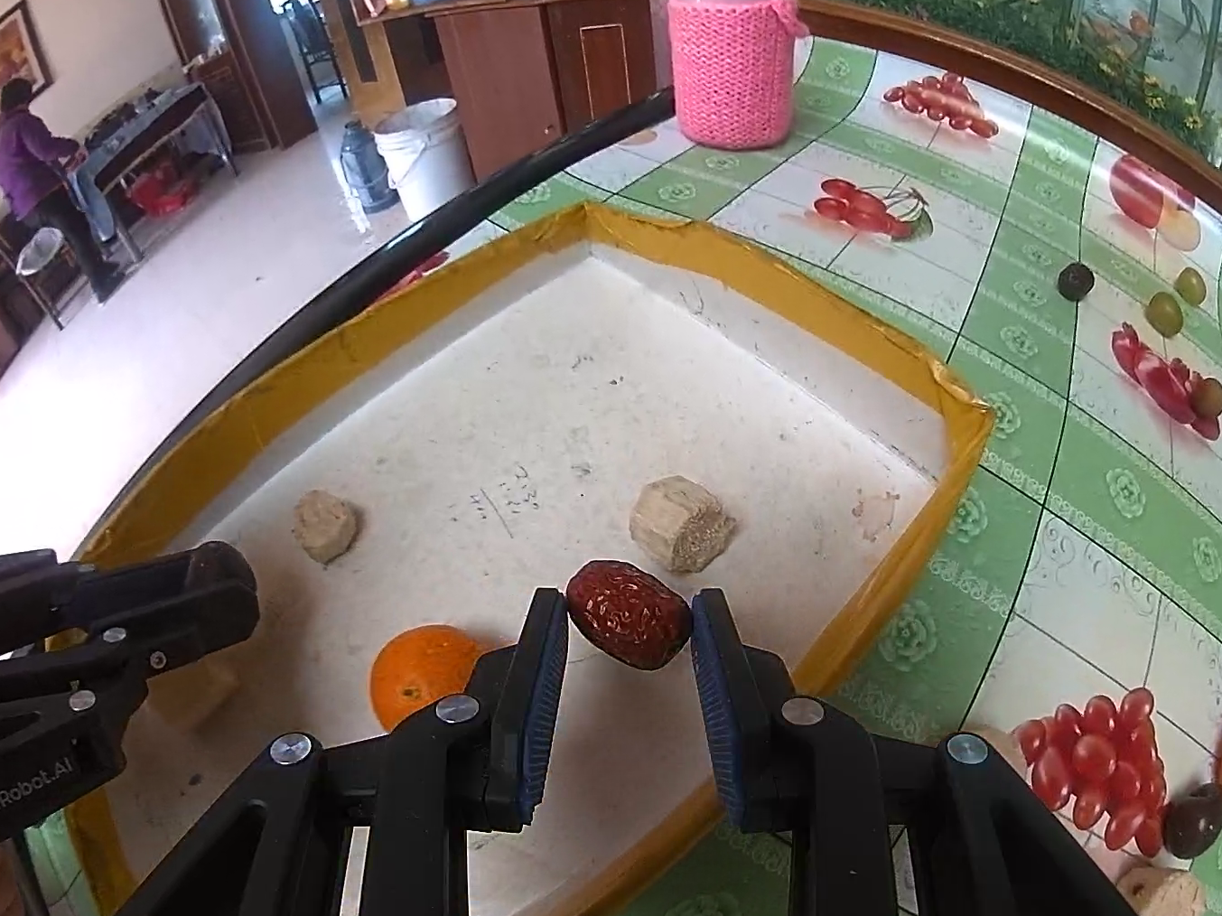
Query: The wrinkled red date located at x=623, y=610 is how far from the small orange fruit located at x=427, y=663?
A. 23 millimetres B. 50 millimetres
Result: B
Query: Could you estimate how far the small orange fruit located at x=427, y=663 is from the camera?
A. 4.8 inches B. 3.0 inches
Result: A
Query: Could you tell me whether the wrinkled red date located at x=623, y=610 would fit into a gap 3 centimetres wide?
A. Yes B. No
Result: A
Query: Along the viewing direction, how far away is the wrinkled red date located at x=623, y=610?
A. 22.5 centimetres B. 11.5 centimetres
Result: B
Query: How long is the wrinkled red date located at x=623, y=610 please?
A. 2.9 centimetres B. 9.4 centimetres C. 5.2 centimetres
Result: A
